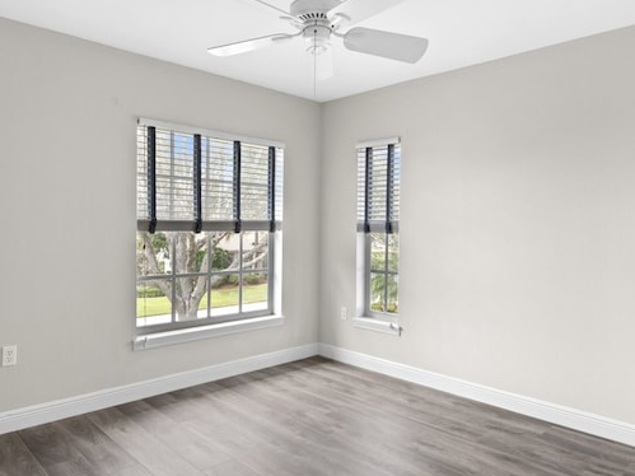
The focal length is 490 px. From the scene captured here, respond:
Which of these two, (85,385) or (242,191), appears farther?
(242,191)

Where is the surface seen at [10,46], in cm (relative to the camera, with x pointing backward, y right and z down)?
(-308, -191, -119)

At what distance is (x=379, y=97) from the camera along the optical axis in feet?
14.4

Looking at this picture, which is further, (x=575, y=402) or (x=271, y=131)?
(x=271, y=131)

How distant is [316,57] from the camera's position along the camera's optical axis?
3085 mm

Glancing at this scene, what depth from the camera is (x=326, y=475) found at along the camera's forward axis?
2.61 metres

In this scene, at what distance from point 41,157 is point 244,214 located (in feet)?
5.51

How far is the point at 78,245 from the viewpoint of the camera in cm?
339

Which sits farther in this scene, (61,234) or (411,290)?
(411,290)

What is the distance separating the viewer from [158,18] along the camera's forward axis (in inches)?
118

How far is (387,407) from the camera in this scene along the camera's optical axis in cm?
356

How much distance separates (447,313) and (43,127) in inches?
126

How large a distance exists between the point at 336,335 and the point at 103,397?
2162 millimetres

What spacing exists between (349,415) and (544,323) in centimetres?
150

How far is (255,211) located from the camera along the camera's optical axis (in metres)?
4.48

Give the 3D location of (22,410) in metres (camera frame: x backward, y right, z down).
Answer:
(-3.16, -1.88, 1.10)

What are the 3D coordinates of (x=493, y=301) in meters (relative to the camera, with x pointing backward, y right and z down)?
(-3.63, 1.32, 0.47)

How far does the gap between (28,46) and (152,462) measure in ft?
8.74

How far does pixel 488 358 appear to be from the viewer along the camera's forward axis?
3.66 m

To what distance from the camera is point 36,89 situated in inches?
125

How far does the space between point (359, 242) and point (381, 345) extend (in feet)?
3.20
